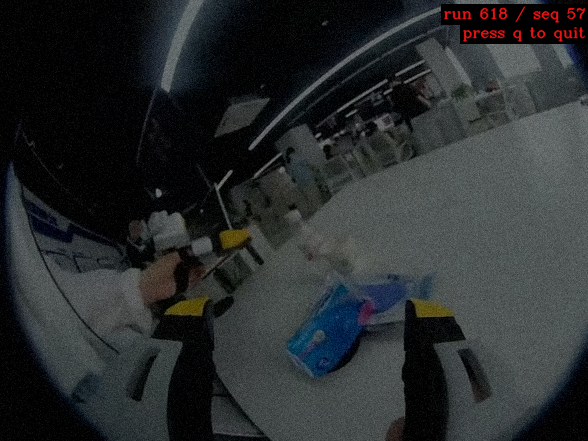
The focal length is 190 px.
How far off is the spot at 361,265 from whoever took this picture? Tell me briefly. Approximately 0.41m.
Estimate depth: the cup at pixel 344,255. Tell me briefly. The camera is 0.38m from the cup at pixel 344,255.
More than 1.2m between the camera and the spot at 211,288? yes
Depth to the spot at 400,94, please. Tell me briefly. About 2.03m.
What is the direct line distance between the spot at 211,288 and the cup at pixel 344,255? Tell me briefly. Close to 1.85m.
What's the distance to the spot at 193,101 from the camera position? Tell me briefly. About 2.25m.
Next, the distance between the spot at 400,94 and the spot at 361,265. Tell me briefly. Close to 2.64m.
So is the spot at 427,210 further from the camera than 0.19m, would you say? yes
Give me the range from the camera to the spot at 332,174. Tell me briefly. Somewhere near 3.20m.
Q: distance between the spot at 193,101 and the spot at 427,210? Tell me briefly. Around 3.22m.
